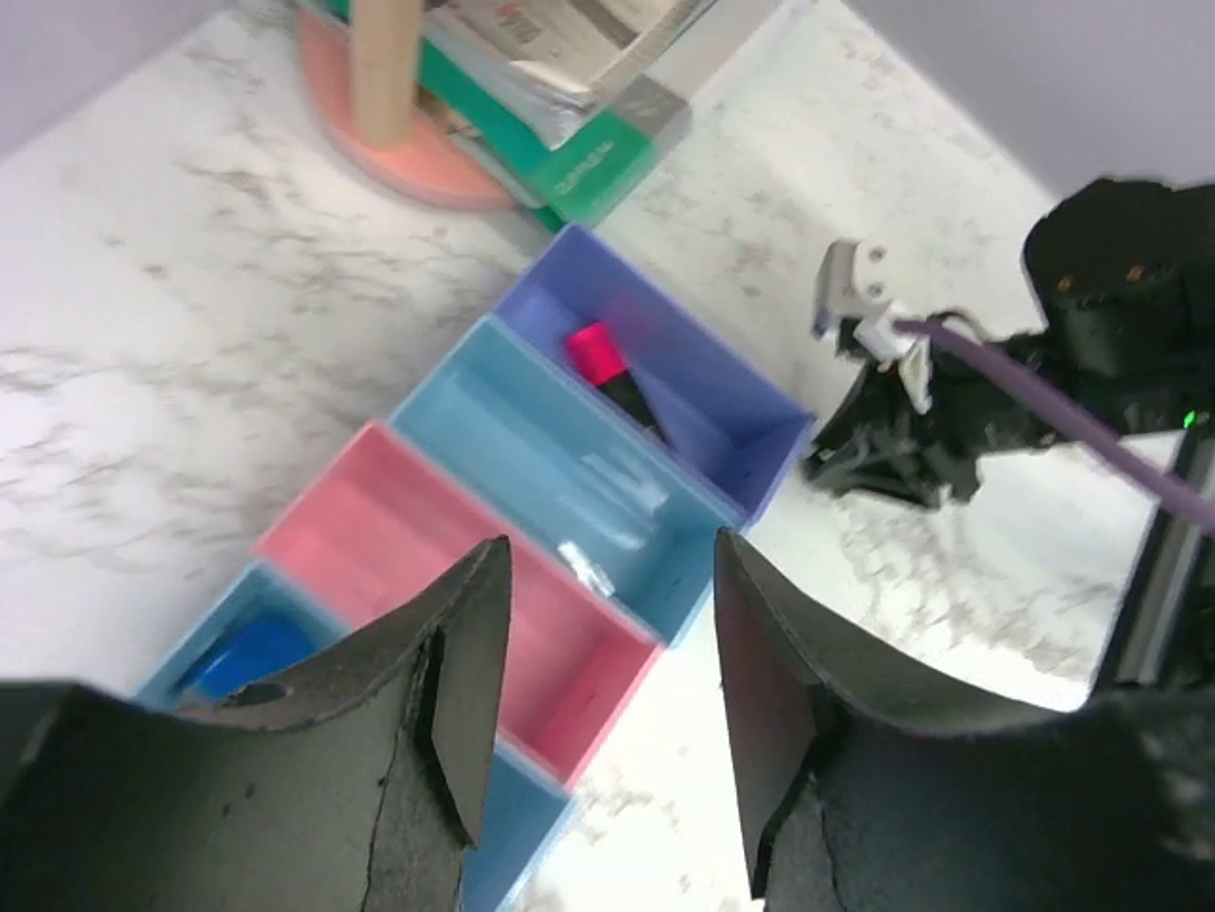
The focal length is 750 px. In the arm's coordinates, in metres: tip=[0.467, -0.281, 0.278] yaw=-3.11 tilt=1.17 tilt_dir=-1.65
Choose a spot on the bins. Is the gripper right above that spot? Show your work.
Bins: at (422, 519)
Where the gripper would land: (485, 625)
Offset right in the picture ≈ -0.035 m
Offset up in the picture ≈ 0.053 m
Picture right, in the arm's axes = (cos(yaw), sin(yaw)) = (cos(-3.11), sin(-3.11)) = (-1.000, -0.032)
Picture up, in the arm's axes = (-sin(yaw), cos(yaw)) = (0.032, -1.000)
Move = offset right * picture right + offset up * picture up = -0.035 * (-1.000, -0.032) + 0.053 * (0.032, -1.000) = (0.037, -0.052) m
New position = tip + move = (0.467, -0.281) + (0.037, -0.052) = (0.504, -0.333) m
Distance to move = sqrt(0.037^2 + (-0.052)^2) = 0.064 m
Lined up (within 0.02 m)? 0.064 >= 0.02, so no
